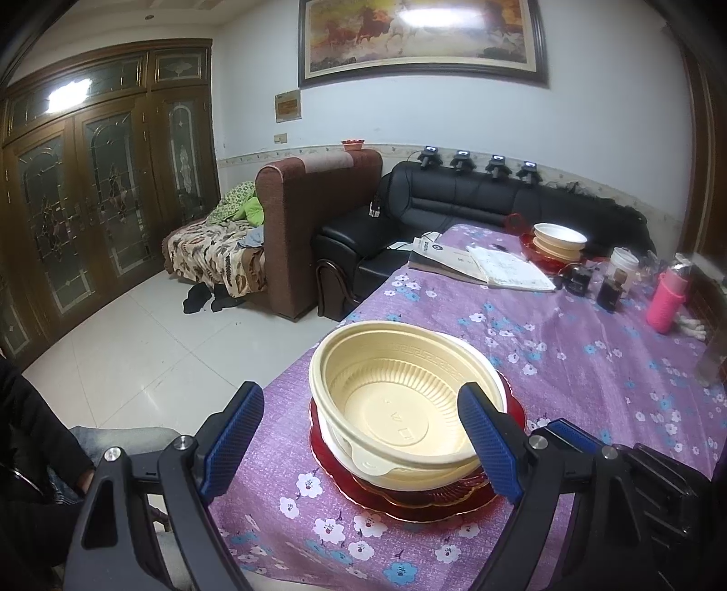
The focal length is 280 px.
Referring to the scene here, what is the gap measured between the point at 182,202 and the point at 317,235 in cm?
208.2

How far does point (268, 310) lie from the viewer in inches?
68.18

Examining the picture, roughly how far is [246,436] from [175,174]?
3.190m

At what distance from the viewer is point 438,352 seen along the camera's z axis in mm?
241

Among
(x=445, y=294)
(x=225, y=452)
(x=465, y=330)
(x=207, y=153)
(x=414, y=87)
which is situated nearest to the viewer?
(x=225, y=452)

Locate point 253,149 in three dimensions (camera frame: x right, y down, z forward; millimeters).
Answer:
(-1075, -1594, 2353)

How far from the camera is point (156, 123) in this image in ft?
5.783

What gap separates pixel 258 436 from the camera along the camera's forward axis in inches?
9.62

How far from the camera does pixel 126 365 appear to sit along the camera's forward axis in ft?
4.180

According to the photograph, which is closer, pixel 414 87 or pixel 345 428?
pixel 345 428

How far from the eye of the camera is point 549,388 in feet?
0.953

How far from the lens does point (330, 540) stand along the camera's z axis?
0.166m

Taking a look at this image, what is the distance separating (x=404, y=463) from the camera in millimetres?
127

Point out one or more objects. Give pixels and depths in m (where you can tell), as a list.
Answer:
- pink bottle (668,300)
- white cup (625,265)
- cream plastic bowl (400,391): 0.235 m
- red plate (542,258): 0.553 m
- purple floral tablecloth (568,364): 0.323 m

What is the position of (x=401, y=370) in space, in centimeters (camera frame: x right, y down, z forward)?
(3.7, 5.7, 24.9)

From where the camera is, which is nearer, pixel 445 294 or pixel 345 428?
pixel 345 428

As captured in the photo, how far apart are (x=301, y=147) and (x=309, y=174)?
1.150 meters

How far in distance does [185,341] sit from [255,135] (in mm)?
2060
